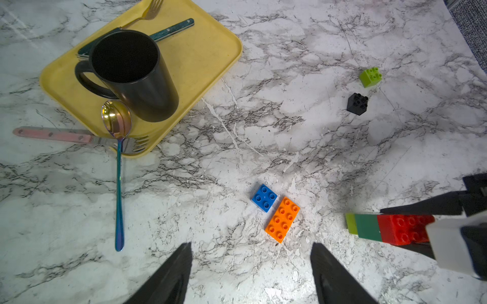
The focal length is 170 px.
**Question:** does the tool need to go right to center on the green block at (368, 228)
Yes or no?
**Answer:** Yes

**Question:** What's the forward offset of the green block at (368, 228) from the fingertips along the tool axis, in cm?
**Answer:** 10.3 cm

